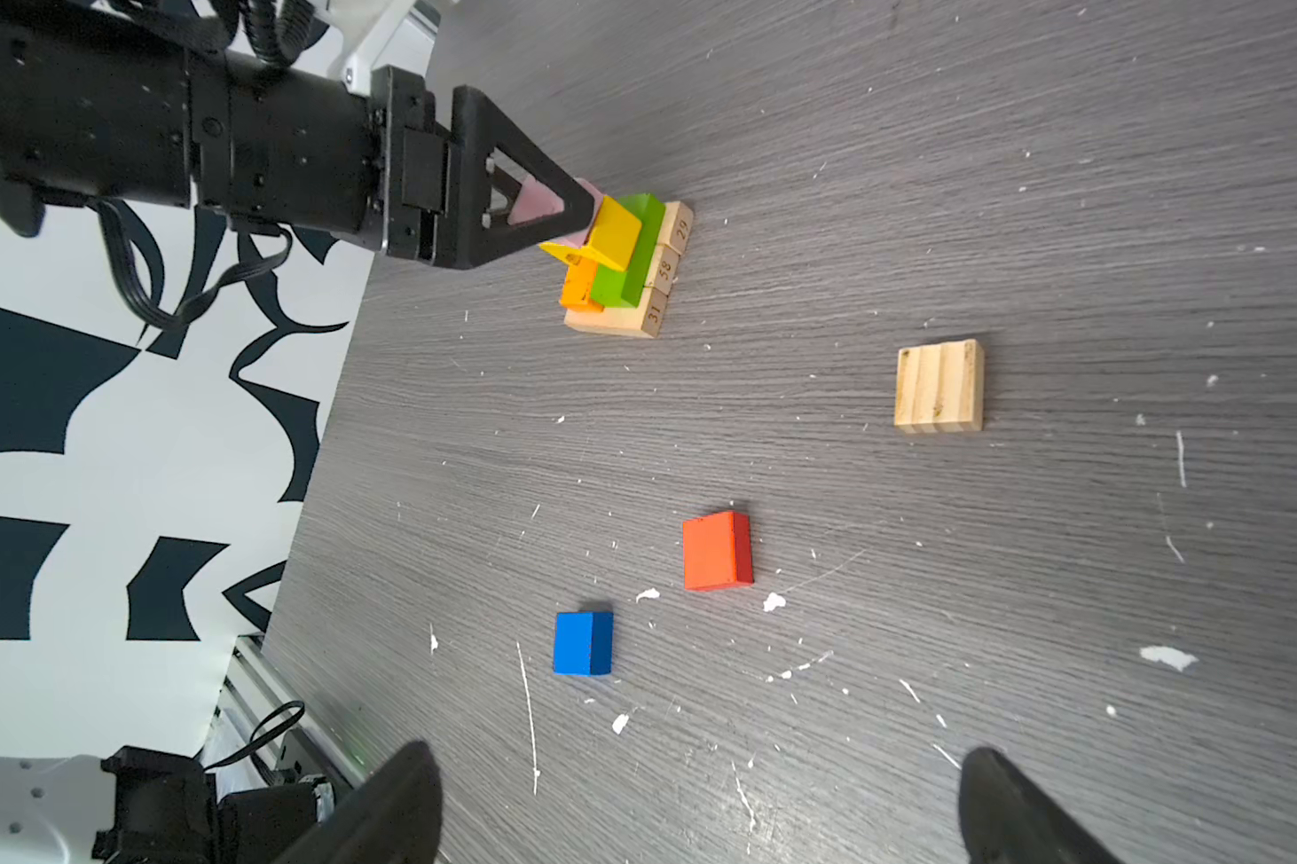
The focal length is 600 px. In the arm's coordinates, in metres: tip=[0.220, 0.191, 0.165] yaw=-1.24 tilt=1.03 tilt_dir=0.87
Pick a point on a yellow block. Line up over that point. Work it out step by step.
Yellow block: pixel (613, 236)
Going straight down, the gripper lands at: (983, 718)
Gap right in the picture ≈ -0.134 m
Gap up in the picture ≈ 0.217 m
Picture right, in the arm's axes = (cos(yaw), sin(yaw)) = (cos(-1.24), sin(-1.24)) = (0.325, -0.946)
Picture up, in the arm's axes = (-sin(yaw), cos(yaw)) = (0.946, 0.325)
Move = gap right · picture right + gap up · picture up = -0.134 · (0.325, -0.946) + 0.217 · (0.946, 0.325) = (0.162, 0.197) m
Target = tip + move = (0.220, 0.191) + (0.162, 0.197) = (0.382, 0.388) m
Distance to move = √(0.162² + 0.197²) = 0.255 m
Lined up already (within 0.02 m)? 0.255 ≥ 0.02, so no
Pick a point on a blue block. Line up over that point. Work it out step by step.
Blue block: pixel (584, 627)
Going straight down, the gripper lands at: (983, 718)
Gap right in the picture ≈ -0.192 m
Gap up in the picture ≈ 0.036 m
Picture right, in the arm's axes = (cos(yaw), sin(yaw)) = (cos(-1.24), sin(-1.24)) = (0.325, -0.946)
Picture up, in the arm's axes = (-sin(yaw), cos(yaw)) = (0.946, 0.325)
Move = gap right · picture right + gap up · picture up = -0.192 · (0.325, -0.946) + 0.036 · (0.946, 0.325) = (-0.028, 0.193) m
Target = tip + move = (0.220, 0.191) + (-0.028, 0.193) = (0.192, 0.384) m
Distance to move = √((-0.028)² + 0.193²) = 0.195 m
Lined up already (within 0.02 m)? 0.195 ≥ 0.02, so no
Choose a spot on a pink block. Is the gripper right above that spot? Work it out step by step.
Pink block: pixel (536, 202)
Going straight down, the gripper lands at: (983, 718)
Gap right in the picture ≈ -0.139 m
Gap up in the picture ≈ 0.212 m
Picture right, in the arm's axes = (cos(yaw), sin(yaw)) = (cos(-1.24), sin(-1.24)) = (0.325, -0.946)
Picture up, in the arm's axes = (-sin(yaw), cos(yaw)) = (0.946, 0.325)
Move = gap right · picture right + gap up · picture up = -0.139 · (0.325, -0.946) + 0.212 · (0.946, 0.325) = (0.155, 0.200) m
Target = tip + move = (0.220, 0.191) + (0.155, 0.200) = (0.375, 0.391) m
Distance to move = √(0.155² + 0.200²) = 0.253 m
Lined up (within 0.02 m)? 0.253 ≥ 0.02, so no
